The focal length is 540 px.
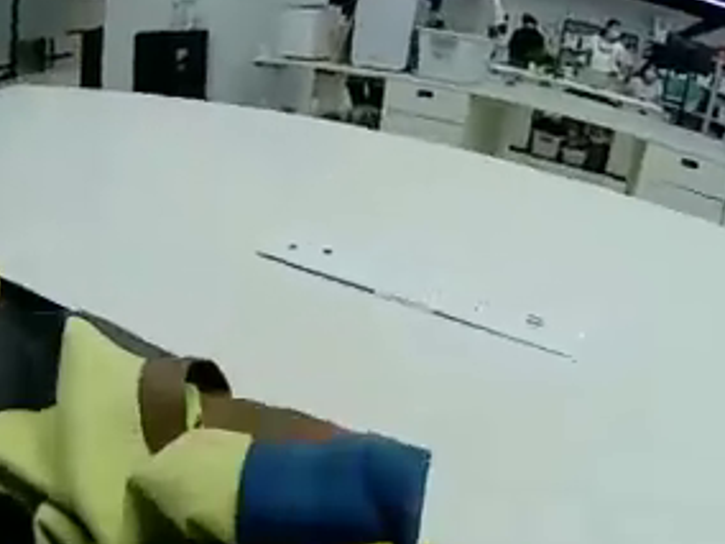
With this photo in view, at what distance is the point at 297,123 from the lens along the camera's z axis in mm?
1063

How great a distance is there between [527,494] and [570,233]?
0.457 m

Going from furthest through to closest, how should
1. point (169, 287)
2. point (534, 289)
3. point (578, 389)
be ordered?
point (534, 289)
point (169, 287)
point (578, 389)

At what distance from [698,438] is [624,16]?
6.278 m

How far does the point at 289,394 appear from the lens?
1.052 feet

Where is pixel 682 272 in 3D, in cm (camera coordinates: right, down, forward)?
(39.4, -0.3, 58.1)

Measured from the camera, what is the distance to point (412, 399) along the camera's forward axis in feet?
1.077

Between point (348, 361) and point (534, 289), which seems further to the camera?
point (534, 289)

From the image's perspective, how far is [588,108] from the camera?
2.365 m

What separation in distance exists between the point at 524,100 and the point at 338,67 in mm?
861

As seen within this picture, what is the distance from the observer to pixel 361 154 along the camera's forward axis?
2.863 ft

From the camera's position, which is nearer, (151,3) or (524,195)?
(524,195)

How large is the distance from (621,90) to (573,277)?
5359 millimetres

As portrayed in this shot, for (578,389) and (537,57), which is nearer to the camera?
(578,389)

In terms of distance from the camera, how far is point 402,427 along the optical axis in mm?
303

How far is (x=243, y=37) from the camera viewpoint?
2696 millimetres

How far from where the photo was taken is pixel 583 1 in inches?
205.90

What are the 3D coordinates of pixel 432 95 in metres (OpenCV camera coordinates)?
(0.295, -0.760, 2.215)

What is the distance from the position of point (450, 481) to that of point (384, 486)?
0.162m

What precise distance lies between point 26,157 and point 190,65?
1975 millimetres

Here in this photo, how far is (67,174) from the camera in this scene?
0.662 metres

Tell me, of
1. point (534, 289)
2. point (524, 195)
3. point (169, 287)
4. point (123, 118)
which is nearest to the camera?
point (169, 287)

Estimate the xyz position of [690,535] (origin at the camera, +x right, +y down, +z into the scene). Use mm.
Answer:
(180, 144, 230)
